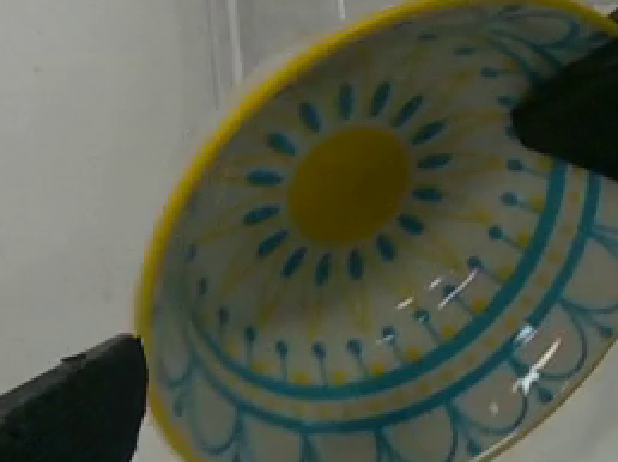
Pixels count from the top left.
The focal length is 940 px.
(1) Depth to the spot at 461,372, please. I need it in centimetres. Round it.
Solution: 23
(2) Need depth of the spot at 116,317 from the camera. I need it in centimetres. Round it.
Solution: 50
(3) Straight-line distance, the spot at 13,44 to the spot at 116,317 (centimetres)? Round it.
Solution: 17
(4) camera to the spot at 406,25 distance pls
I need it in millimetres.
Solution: 168
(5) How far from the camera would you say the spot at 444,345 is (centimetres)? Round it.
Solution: 23
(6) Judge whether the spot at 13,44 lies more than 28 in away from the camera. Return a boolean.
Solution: False
